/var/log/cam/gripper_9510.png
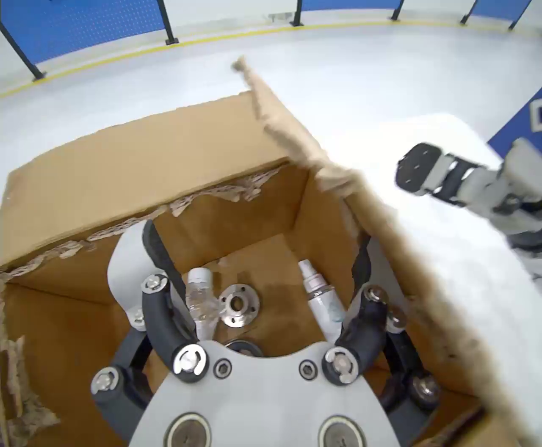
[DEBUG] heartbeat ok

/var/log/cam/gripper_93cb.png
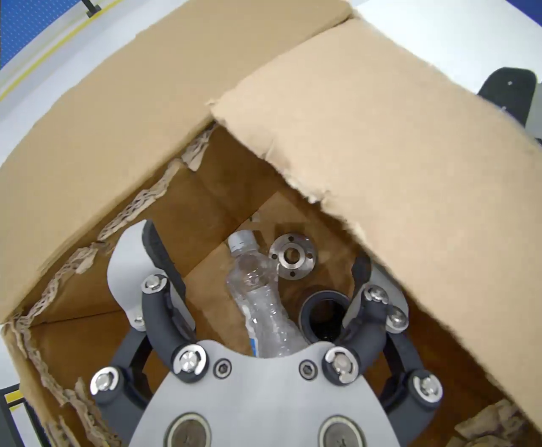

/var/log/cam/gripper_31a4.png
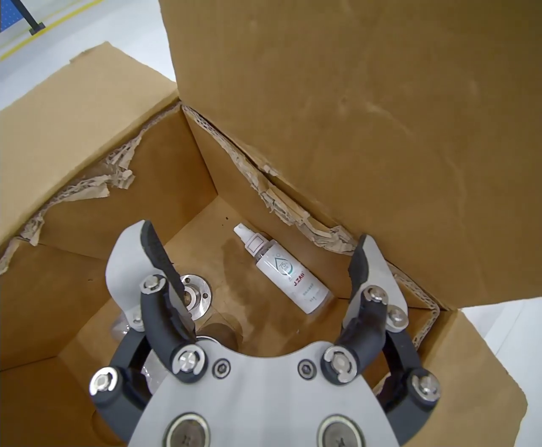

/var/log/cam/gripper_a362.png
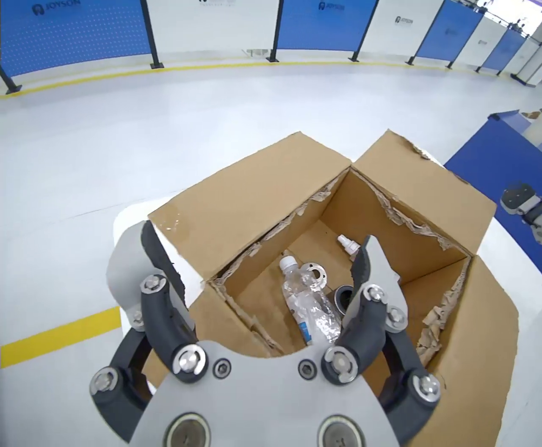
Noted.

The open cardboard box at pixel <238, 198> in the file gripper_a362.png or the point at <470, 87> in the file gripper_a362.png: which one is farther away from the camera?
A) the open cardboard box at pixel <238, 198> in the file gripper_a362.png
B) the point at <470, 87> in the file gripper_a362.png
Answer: B
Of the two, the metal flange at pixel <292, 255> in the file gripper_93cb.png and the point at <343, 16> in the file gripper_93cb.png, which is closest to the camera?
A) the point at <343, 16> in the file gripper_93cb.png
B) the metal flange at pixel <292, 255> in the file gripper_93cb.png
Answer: A
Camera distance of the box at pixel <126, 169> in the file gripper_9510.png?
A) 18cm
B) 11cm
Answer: A
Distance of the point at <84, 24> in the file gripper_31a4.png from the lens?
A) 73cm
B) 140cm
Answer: B
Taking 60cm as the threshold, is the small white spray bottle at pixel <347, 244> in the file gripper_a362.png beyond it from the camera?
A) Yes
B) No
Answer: B
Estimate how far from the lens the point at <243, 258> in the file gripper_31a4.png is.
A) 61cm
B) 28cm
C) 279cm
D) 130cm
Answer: B
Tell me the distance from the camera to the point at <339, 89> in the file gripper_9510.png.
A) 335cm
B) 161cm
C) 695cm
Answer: B
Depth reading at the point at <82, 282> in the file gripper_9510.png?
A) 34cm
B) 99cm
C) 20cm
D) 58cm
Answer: C
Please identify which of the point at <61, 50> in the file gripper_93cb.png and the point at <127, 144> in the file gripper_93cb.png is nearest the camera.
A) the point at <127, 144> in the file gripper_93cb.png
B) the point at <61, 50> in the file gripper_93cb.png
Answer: A
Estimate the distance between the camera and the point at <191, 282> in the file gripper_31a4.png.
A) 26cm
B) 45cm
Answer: A
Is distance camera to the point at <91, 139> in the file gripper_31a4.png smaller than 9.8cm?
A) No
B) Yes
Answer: A
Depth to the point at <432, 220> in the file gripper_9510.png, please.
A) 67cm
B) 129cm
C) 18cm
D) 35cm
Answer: D
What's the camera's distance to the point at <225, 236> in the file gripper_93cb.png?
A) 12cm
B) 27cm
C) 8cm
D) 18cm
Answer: B
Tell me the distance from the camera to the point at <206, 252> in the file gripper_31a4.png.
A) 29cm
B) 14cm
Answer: A
